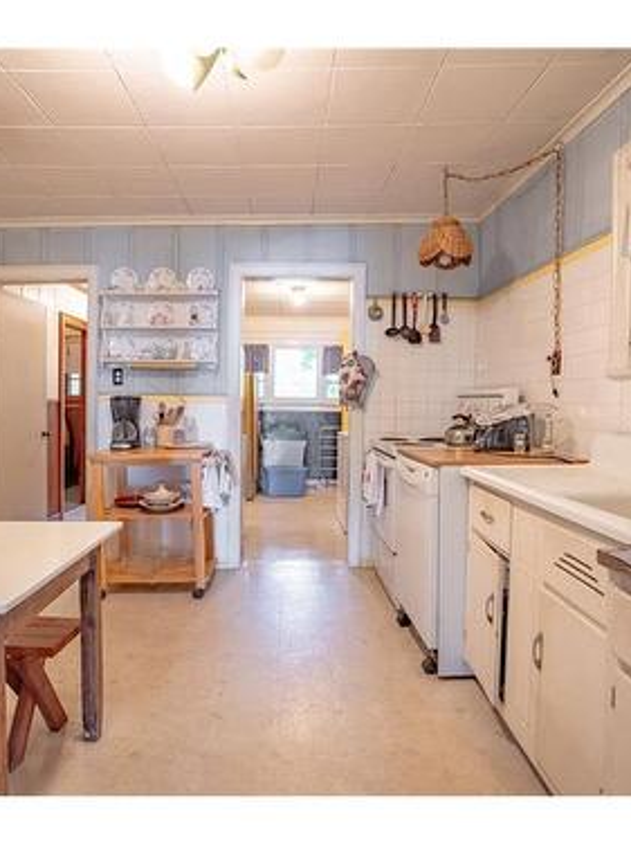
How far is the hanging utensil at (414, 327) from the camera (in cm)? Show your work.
Endpoints: (415, 292), (415, 345)
True span ≈ 35.7 cm
Span in pixels = 345 − 292 = 53 px
Focal length ≈ 570 px
Distance = focal length × true span ÷ span in pixels = 570 × 35.7 ÷ 53 = 383.9 cm
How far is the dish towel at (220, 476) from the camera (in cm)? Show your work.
Endpoints: (216, 449), (218, 510)
True span ≈ 38.9 cm
Span in pixels = √((218 − 216)² + (510 − 449)²) = 61 px
Distance = focal length × true span ÷ span in pixels = 570 × 38.9 ÷ 61 = 363.5 cm
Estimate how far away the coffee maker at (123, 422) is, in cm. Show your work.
Endpoints: (125, 395), (125, 449)
True span ≈ 34.6 cm
Span in pixels = 449 − 395 = 54 px
Distance = focal length × true span ÷ span in pixels = 570 × 34.6 ÷ 54 = 365.2 cm
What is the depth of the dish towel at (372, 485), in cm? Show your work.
Endpoints: (375, 450), (375, 513)
True span ≈ 38.7 cm
Span in pixels = 513 − 450 = 63 px
Distance = focal length × true span ÷ span in pixels = 570 × 38.7 ÷ 63 = 350.1 cm
